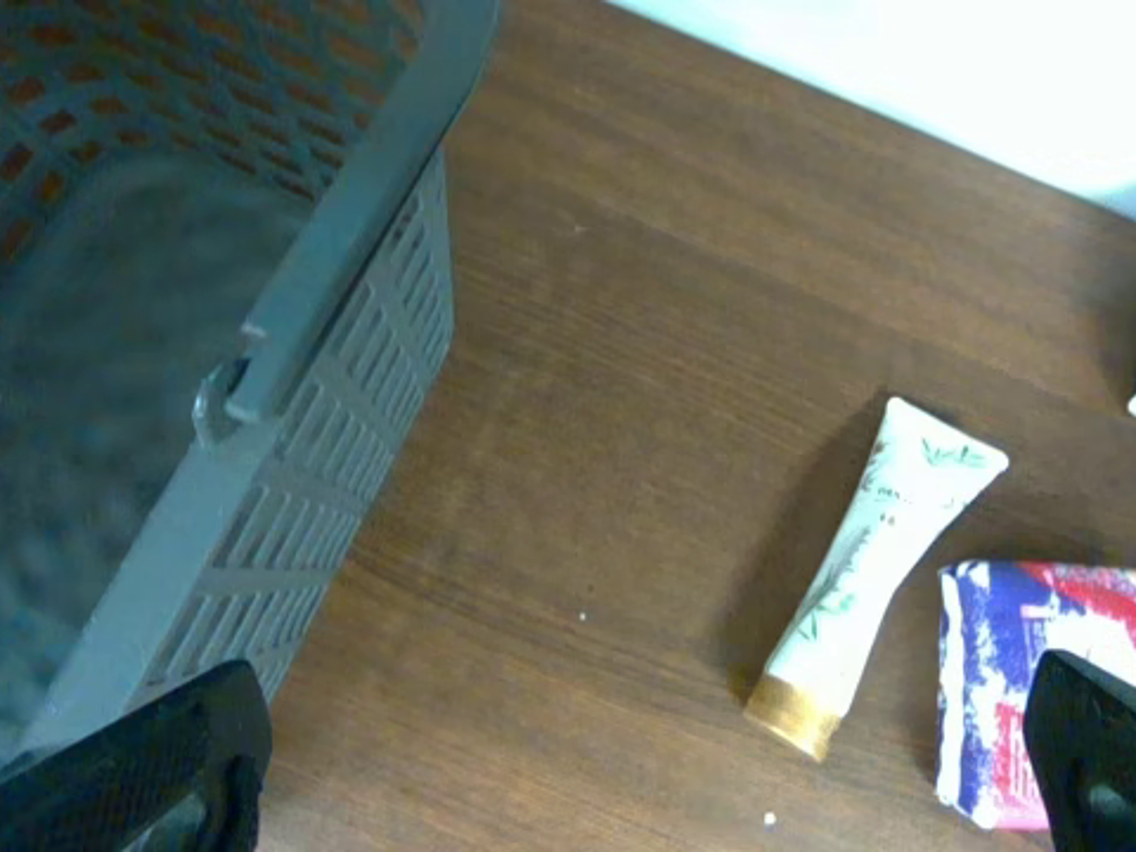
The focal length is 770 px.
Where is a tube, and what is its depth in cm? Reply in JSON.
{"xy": [931, 465], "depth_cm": 45.5}
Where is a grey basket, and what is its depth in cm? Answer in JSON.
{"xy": [173, 244], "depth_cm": 46.2}
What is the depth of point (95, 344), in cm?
44.4
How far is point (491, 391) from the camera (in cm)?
47.0
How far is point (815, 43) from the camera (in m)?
0.516
